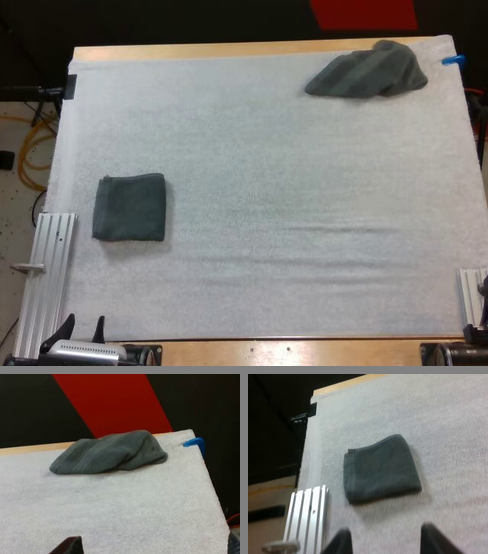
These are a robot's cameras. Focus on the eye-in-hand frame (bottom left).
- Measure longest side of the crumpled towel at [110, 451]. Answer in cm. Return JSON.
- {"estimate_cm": 26.7}
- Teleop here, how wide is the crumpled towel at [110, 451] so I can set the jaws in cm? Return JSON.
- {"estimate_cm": 8.7}
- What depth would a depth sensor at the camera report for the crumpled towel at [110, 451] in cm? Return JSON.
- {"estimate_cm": 67.5}
